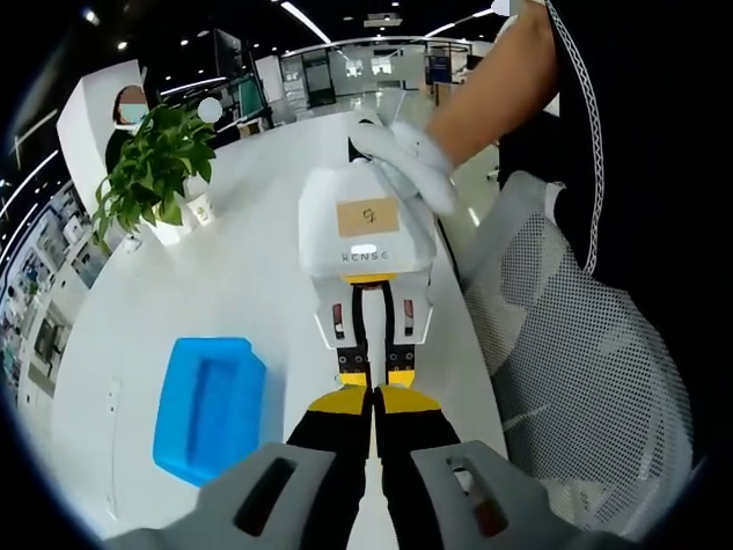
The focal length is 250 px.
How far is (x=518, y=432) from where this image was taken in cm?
18.1

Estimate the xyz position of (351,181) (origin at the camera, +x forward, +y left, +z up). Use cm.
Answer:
(10.3, 0.7, 4.2)

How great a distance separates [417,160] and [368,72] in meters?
6.191

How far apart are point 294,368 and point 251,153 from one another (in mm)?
1068

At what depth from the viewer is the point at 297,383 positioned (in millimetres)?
240

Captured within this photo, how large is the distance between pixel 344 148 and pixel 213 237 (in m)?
0.506

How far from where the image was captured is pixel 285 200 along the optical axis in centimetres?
52.6

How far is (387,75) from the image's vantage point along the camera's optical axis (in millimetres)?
4219

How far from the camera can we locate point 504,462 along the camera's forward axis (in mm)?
42

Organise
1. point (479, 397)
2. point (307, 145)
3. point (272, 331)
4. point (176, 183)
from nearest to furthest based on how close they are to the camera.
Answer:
point (479, 397) → point (272, 331) → point (176, 183) → point (307, 145)

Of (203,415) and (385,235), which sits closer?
(385,235)

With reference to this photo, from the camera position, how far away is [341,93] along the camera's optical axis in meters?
4.666

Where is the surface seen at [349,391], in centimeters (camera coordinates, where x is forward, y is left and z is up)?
(10.2, 0.8, -5.3)

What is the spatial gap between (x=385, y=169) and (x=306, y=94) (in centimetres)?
643.3

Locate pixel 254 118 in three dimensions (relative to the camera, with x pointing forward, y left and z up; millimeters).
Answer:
(1269, 759, 1048)

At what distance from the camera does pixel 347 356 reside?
175 millimetres

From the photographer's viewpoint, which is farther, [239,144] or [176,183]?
[239,144]

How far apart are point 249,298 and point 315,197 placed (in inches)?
11.08

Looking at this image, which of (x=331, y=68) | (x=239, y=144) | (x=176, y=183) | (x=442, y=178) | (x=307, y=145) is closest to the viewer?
(x=442, y=178)

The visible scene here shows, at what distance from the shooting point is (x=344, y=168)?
10.7 cm

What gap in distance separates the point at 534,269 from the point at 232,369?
36.4 centimetres

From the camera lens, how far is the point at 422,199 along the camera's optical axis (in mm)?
115

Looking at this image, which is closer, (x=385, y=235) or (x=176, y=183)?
(x=385, y=235)
